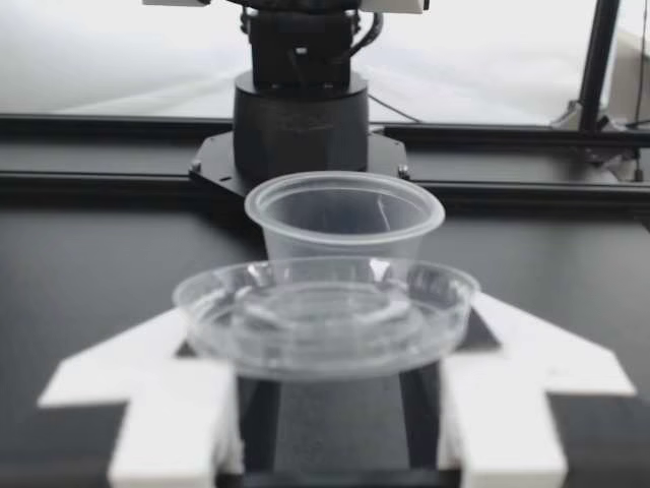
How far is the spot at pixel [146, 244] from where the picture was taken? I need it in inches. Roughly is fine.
~20in

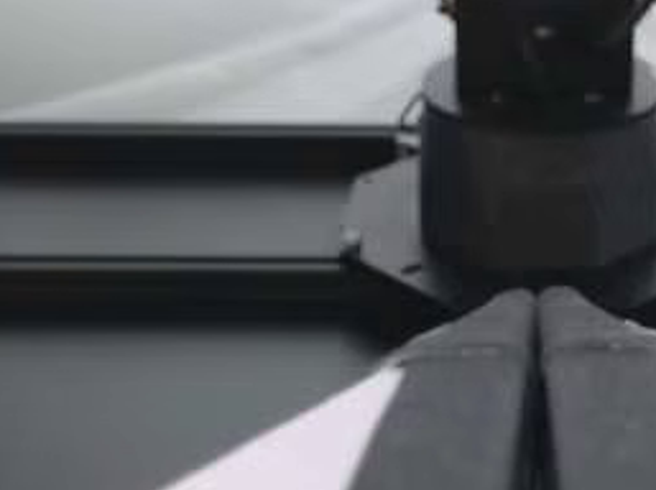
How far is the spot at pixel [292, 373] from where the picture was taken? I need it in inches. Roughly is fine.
~29in

